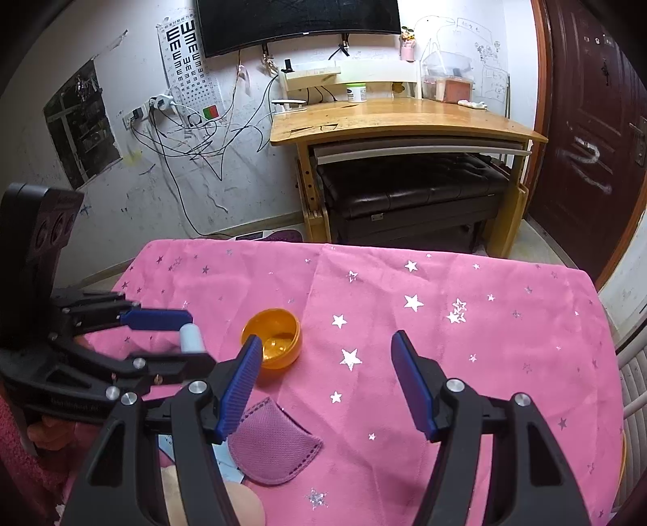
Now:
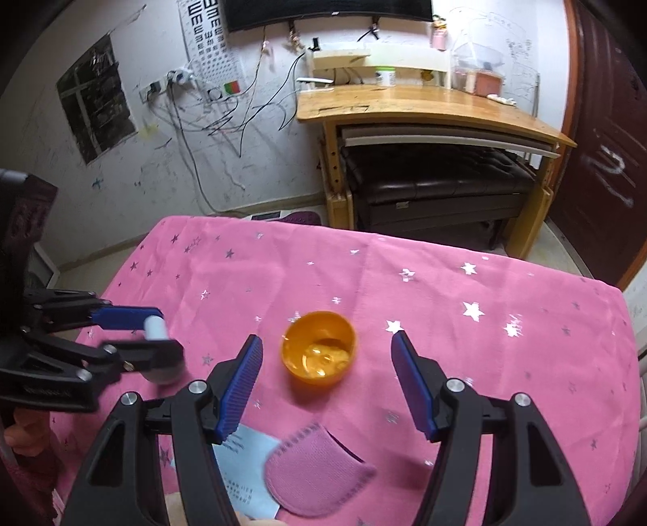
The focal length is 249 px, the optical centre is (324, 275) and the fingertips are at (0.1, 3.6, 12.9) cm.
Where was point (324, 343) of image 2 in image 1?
[279, 336]
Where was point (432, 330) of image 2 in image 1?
[374, 321]
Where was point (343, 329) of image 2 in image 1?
[291, 323]
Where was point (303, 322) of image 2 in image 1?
[258, 319]
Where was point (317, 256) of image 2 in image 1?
[276, 267]
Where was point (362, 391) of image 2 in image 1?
[311, 374]
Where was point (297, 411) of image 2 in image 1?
[256, 393]
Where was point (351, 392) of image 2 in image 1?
[301, 375]
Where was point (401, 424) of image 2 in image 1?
[344, 402]
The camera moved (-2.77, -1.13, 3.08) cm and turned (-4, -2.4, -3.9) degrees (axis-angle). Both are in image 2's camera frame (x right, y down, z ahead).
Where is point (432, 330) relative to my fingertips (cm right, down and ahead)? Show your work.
Same point in image 1: (374, 321)
Lens distortion: too large to triangulate
Depth: about 14.4 cm
Right of the camera: about 6.8 cm
Down from the camera: about 3.4 cm
From the fingertips = (right, down, depth) - fingertips = (6.8, 3.4, 14.4) - (0.1, 3.6, 12.9) = (6.7, -0.2, 1.5) cm
Between the fingers? no
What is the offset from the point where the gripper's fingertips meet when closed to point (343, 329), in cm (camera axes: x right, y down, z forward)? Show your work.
Same point in image 1: (291, 323)
Lens distortion: small
With the camera's turn undone = (291, 323) rotated by (4, 2.4, 3.9) degrees = (299, 303)
Parallax in x = 299 - 343 = -44 px
Pixels from centre = 299 - 324 = -25 px
Depth = (focal length * move right - pixels from centre * move ahead) / parallax = (249 * (-2.77) - (-25) * 3.08) / (-44) = (-689.73 - (-77)) / (-44) = -612.73 / (-44) = 13.9 cm
Right of the camera = (x - centre x) * depth / focal length = (343 - 324) * 13.9 / 249 = 1.1 cm
Down from the camera = (y - centre y) * depth / focal length = (329 - 275) * 13.9 / 249 = 3.0 cm
From the fingertips = (right, down, depth) - fingertips = (1.1, 3.0, 13.9) - (0.1, 3.6, 12.9) = (1.0, -0.6, 1.0) cm
Between the fingers? maybe
